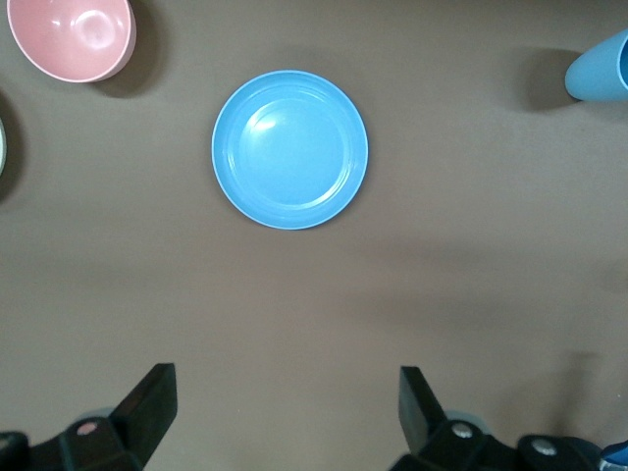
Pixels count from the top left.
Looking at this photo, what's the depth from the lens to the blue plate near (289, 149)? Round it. About 50cm from the camera.
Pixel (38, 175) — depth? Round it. It's roughly 51cm from the lens.
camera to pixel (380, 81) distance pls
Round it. Depth: 49cm.
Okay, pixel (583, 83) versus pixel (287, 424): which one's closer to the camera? Going with pixel (583, 83).
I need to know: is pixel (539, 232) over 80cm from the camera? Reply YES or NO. NO.
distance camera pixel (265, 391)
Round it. 58cm or so.
